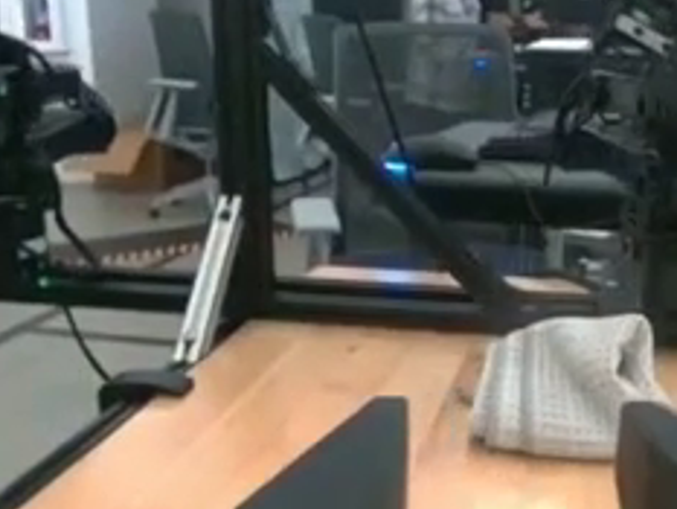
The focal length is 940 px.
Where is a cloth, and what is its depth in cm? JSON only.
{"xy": [570, 367], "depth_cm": 57.1}
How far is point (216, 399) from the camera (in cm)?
65.3
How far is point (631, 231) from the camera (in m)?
0.754
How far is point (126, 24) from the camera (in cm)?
555.9
